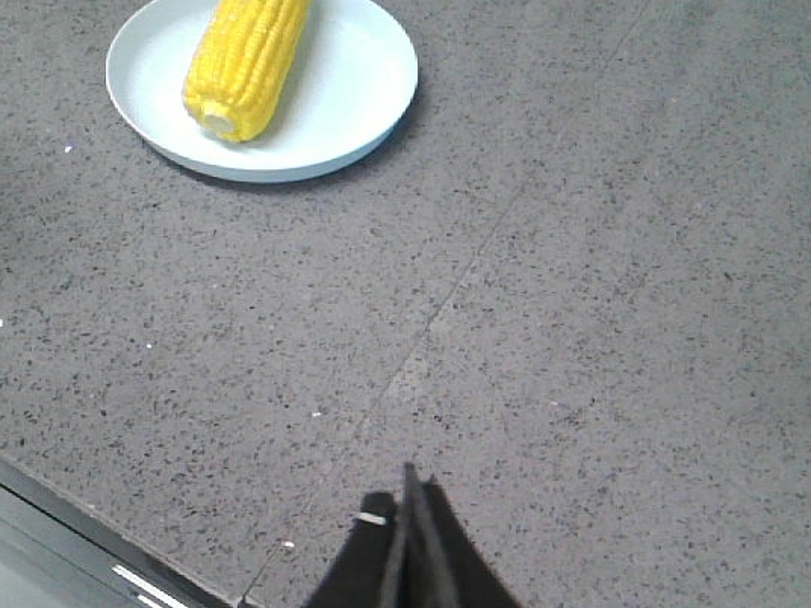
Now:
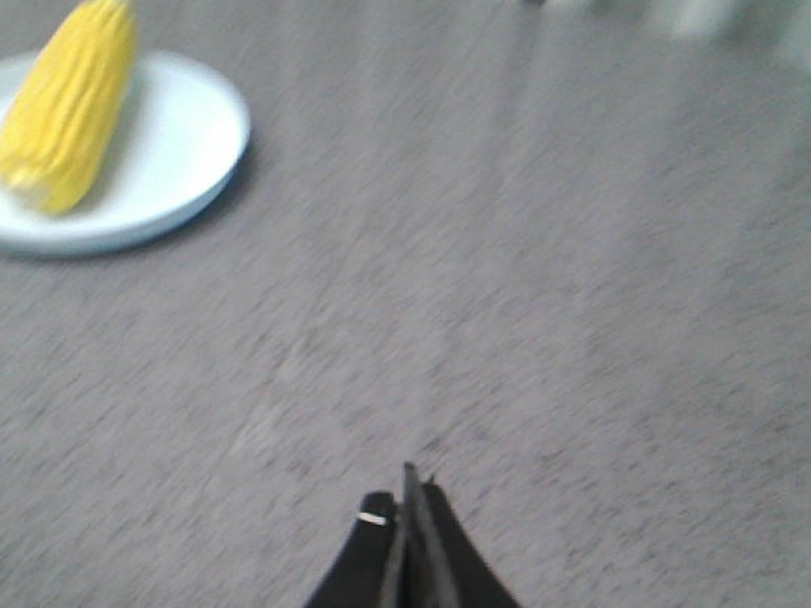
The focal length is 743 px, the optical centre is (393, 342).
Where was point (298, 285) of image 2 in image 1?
[458, 238]
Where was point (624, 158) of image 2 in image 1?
[807, 137]
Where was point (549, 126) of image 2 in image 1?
[732, 92]
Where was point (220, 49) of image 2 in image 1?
out of view
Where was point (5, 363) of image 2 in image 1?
[195, 281]
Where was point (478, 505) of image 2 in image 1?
[606, 485]
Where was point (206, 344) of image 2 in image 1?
[369, 287]
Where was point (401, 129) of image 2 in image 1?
[575, 79]
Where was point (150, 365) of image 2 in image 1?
[319, 301]
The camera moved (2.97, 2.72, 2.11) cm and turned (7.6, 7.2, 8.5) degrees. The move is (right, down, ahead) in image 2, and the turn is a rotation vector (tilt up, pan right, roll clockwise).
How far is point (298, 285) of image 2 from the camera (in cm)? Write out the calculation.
Match in image 1: (458, 238)
Lens distortion: small
Without the rotation = (458, 238) rotated by (-7.6, -7.2, -8.5) degrees = (356, 336)
Parallax in x = 356 - 298 = 58 px
Pixels from centre = 356 - 393 = -37 px
Depth = (focal length * move right - pixels from centre * move ahead) / parallax = (743 * 2.97 - (-37) * 2.11) / 58 = (2206.71 - (-78.07)) / 58 = 2284.78 / 58 = 39.4 cm
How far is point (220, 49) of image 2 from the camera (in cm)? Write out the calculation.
Match in image 1: out of view, so can't triangulate
Depth by eye ≈ 56.5 cm
